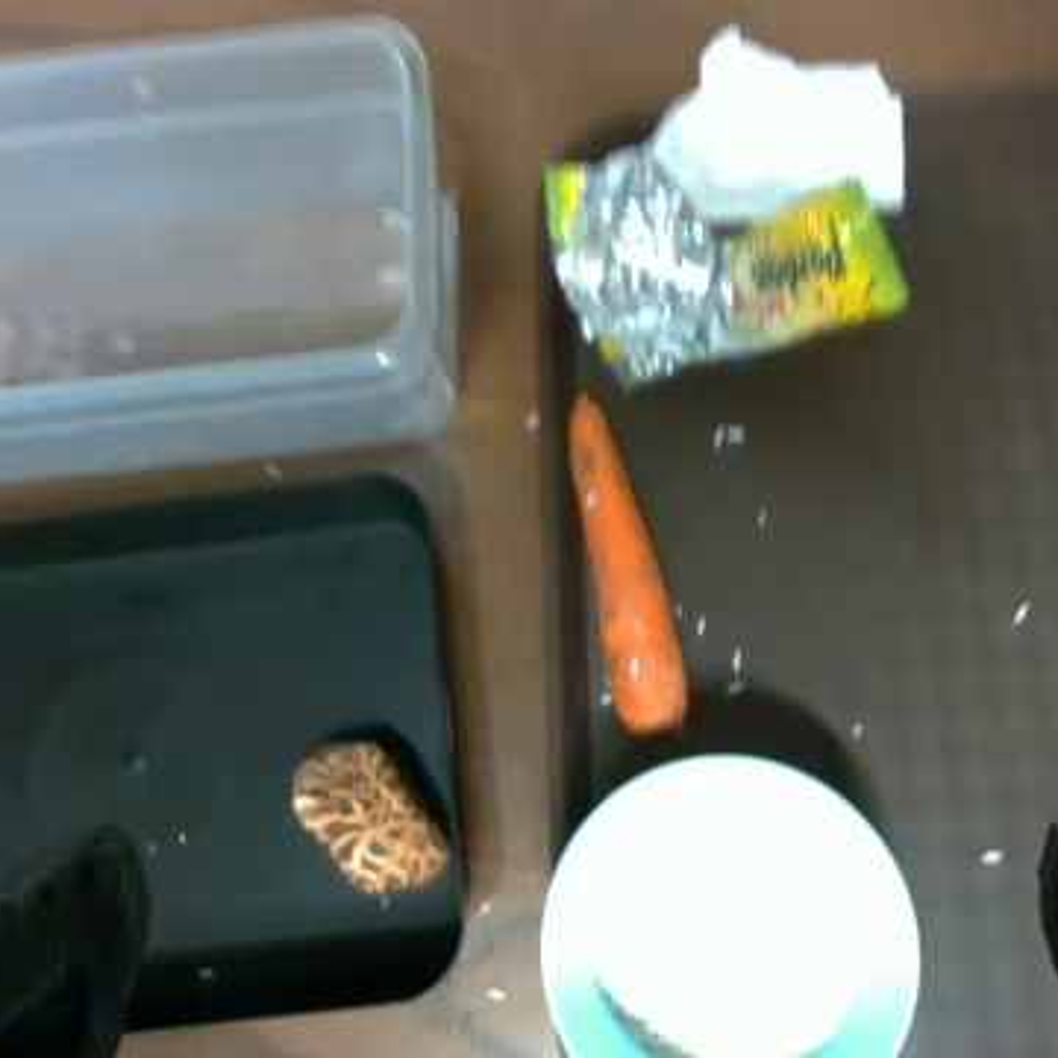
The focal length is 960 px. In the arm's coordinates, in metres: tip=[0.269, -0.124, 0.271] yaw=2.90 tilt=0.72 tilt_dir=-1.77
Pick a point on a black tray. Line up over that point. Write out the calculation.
Black tray: at (16, 686)
Going straight down, the gripper lands at: (612, 811)
Error right in the image ≈ -0.243 m
Error up in the image ≈ 0.044 m
Image right, in the arm's axes = (cos(yaw), sin(yaw)) = (cos(2.90), sin(2.90)) = (-0.971, 0.239)
Image up, in the arm's axes = (-sin(yaw), cos(yaw)) = (-0.239, -0.971)
Move = error right × image right + error up × image up = -0.243 × (-0.971, 0.239) + 0.044 × (-0.239, -0.971) = (0.225, -0.101) m
Goal = tip + move = (0.269, -0.124) + (0.225, -0.101) = (0.494, -0.225) m
Distance to move = √(0.225² + (-0.101)²) = 0.247 m
Lined up already (within 0.02 m)? 0.247 ≥ 0.02, so no
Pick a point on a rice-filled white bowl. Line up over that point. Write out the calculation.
Rice-filled white bowl: at (727, 912)
Going straight down, the gripper lands at: (612, 811)
Error right in the image ≈ 0.040 m
Error up in the image ≈ -0.034 m
Image right, in the arm's axes = (cos(yaw), sin(yaw)) = (cos(2.90), sin(2.90)) = (-0.971, 0.239)
Image up, in the arm's axes = (-sin(yaw), cos(yaw)) = (-0.239, -0.971)
Move = error right × image right + error up × image up = 0.040 × (-0.971, 0.239) + (-0.034) × (-0.239, -0.971) = (-0.031, 0.043) m
Goal = tip + move = (0.269, -0.124) + (-0.031, 0.043) = (0.238, -0.081) m
Distance to move = √((-0.031)² + 0.043²) = 0.053 m
Lined up already (within 0.02 m)? 0.053 ≥ 0.02, so no
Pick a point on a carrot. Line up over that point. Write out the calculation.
Carrot: at (630, 589)
Going straight down, the gripper lands at: (612, 811)
Error right in the image ≈ 0.006 m
Error up in the image ≈ 0.079 m
Image right, in the arm's axes = (cos(yaw), sin(yaw)) = (cos(2.90), sin(2.90)) = (-0.971, 0.239)
Image up, in the arm's axes = (-sin(yaw), cos(yaw)) = (-0.239, -0.971)
Move = error right × image right + error up × image up = 0.006 × (-0.971, 0.239) + 0.079 × (-0.239, -0.971) = (-0.025, -0.075) m
Goal = tip + move = (0.269, -0.124) + (-0.025, -0.075) = (0.244, -0.199) m
Distance to move = √((-0.025)² + (-0.075)²) = 0.079 m
Lined up already (within 0.02 m)? 0.079 ≥ 0.02, so no
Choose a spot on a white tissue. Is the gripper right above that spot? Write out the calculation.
White tissue: at (786, 127)
Going straight down, the gripper lands at: (612, 811)
Error right in the image ≈ 0.071 m
Error up in the image ≈ 0.271 m
Image right, in the arm's axes = (cos(yaw), sin(yaw)) = (cos(2.90), sin(2.90)) = (-0.971, 0.239)
Image up, in the arm's axes = (-sin(yaw), cos(yaw)) = (-0.239, -0.971)
Move = error right × image right + error up × image up = 0.071 × (-0.971, 0.239) + 0.271 × (-0.239, -0.971) = (-0.134, -0.246) m
Goal = tip + move = (0.269, -0.124) + (-0.134, -0.246) = (0.135, -0.370) m
Distance to move = √((-0.134)² + (-0.246)²) = 0.280 m
Lined up (within 0.02 m)? 0.280 ≥ 0.02, so no
